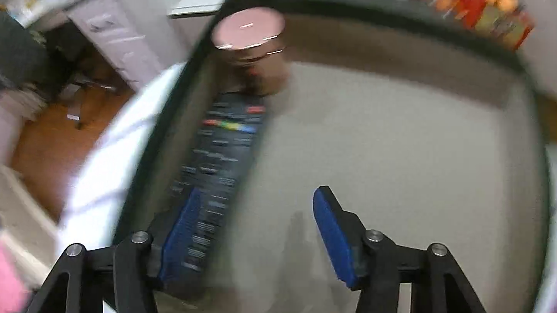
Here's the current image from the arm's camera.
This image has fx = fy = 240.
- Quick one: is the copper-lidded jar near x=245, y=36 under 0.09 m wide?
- Yes.
